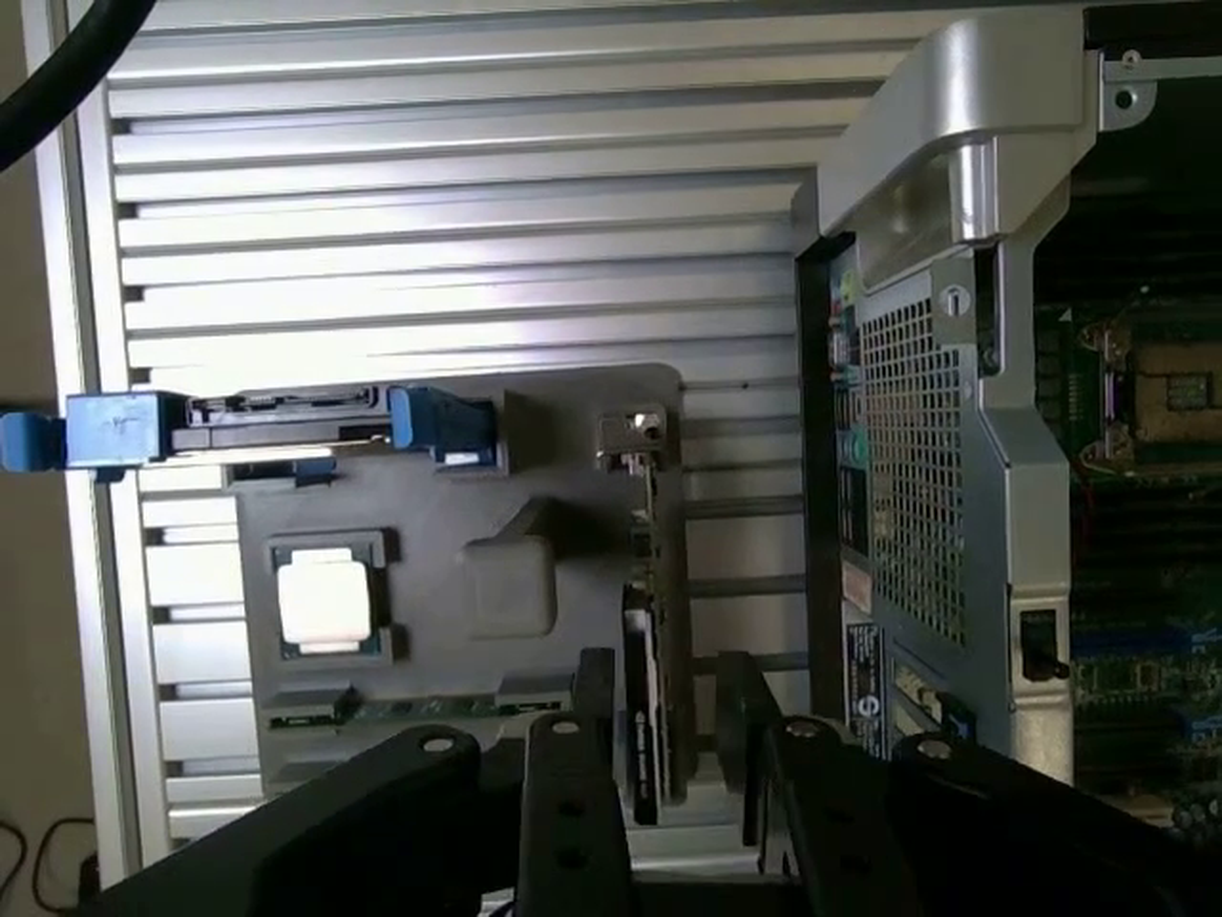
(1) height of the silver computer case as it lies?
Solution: Approx. 17.2 centimeters
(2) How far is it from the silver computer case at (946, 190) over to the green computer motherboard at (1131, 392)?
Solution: Approx. 20.0 centimeters
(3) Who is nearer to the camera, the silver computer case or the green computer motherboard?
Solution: The silver computer case
